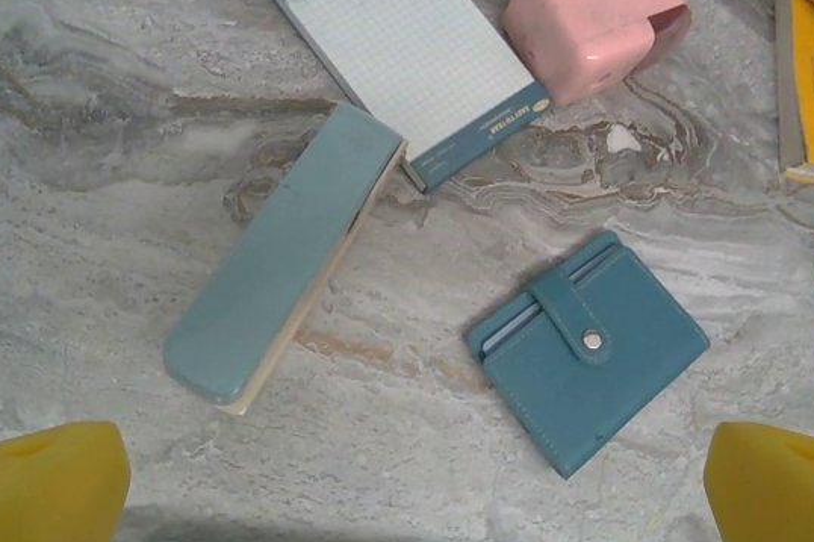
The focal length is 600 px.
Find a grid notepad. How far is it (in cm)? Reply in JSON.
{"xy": [407, 43], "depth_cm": 32.4}
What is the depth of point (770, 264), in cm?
34.5
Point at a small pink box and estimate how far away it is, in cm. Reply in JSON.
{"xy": [592, 12], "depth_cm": 30.1}
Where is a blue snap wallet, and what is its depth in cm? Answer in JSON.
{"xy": [589, 345], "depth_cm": 29.2}
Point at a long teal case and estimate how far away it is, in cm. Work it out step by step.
Pixel: (286, 255)
Edge pixels: (196, 391), (370, 116)
Size in pixels = sqrt((370 - 196)**2 + (391 - 116)**2) = 325 px
Physical size ~ 13.8 cm
Distance = focal length * physical size / size in pixels = 600 * 13.8 / 325 = 25.5 cm
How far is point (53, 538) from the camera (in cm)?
7.7
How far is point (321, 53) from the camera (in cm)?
31.9
